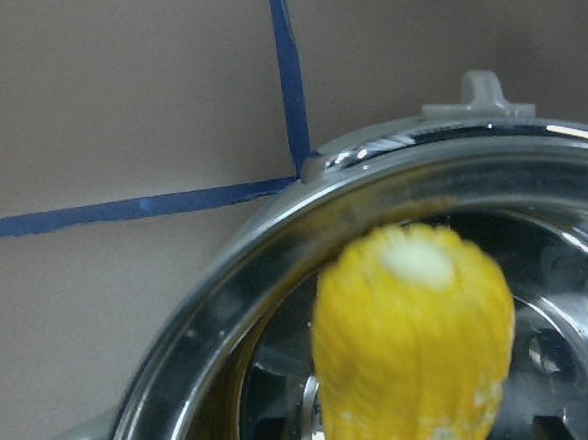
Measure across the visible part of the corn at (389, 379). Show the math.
Actual span ≈ 5.5 cm
Edges: (319, 379), (503, 379)
Apparent span = 503 - 319 = 184 px
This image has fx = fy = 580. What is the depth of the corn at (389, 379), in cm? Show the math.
Depth = focal length * actual span / apparent span = 580 * 5.5 / 184 = 17.3 cm
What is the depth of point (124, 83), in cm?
27.8
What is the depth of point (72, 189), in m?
0.28
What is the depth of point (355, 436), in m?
0.18
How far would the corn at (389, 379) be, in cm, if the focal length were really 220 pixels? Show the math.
Depth = focal length * actual span / apparent span = 220 * 5.5 / 184 = 6.6 cm
